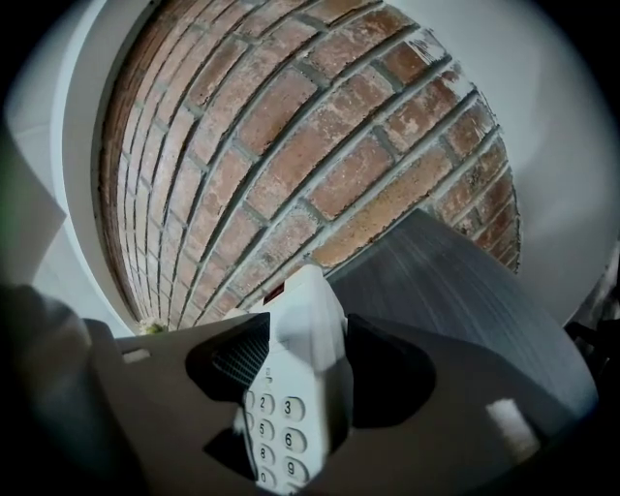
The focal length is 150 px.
<question>what is distance of the spot at [412, 285] to the camera
(in m)</question>
<answer>0.114</answer>
<question>Tell me the distance between the spot at [288, 139] and the spot at [412, 285]. (in m)</question>
<answer>0.208</answer>
<question>What is the depth value of the spot at [362, 214]? (in m)</question>
<answer>0.190</answer>
